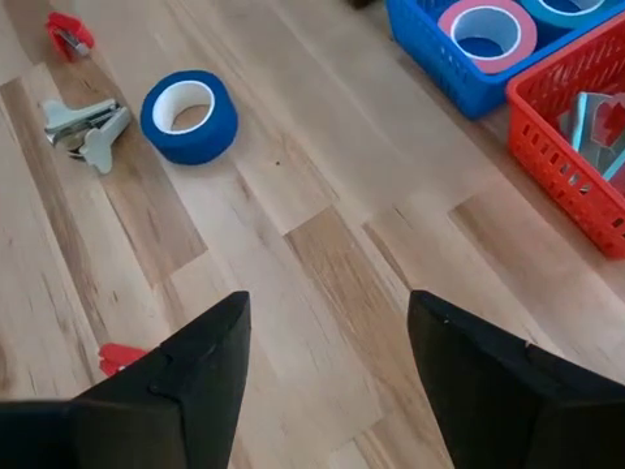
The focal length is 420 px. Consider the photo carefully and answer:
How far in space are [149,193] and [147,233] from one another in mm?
30

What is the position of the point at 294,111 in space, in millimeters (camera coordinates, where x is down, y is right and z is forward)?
(-86, -13, 296)

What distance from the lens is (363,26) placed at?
1.030 feet

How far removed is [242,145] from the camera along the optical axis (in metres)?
0.29

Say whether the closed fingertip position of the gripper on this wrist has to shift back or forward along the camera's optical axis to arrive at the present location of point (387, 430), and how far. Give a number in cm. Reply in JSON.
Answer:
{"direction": "forward", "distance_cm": 11.3}

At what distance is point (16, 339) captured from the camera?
0.856 ft

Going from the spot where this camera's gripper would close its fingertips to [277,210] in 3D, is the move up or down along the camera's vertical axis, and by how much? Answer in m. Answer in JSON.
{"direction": "up", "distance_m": 0.035}

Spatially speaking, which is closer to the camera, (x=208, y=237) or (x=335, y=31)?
(x=208, y=237)

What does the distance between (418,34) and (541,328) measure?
18.6cm

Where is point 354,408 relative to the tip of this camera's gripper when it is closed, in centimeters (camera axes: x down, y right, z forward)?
(7.5, 1.7, 11.8)

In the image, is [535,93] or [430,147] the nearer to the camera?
[535,93]

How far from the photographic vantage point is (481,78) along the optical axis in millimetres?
224

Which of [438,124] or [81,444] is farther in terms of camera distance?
[438,124]

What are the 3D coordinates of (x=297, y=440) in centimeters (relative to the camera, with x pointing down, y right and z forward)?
(11.1, -0.8, 22.5)

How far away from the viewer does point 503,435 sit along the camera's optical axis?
6.8 centimetres

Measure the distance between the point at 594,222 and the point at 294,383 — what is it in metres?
0.18

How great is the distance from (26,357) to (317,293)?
0.617 feet

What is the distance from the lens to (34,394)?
248mm

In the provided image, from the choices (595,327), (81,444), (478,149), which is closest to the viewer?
(81,444)

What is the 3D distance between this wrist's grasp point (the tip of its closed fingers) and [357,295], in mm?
141

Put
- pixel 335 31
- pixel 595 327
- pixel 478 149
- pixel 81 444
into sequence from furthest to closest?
pixel 335 31 → pixel 478 149 → pixel 595 327 → pixel 81 444

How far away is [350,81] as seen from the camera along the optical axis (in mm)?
299

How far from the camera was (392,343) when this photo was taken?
0.24 metres

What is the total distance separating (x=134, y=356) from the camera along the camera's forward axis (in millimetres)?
234

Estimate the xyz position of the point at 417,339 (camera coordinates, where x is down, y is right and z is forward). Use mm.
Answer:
(25, 25, 100)

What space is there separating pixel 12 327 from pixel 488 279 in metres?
0.30

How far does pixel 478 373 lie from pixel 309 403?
17.4 cm
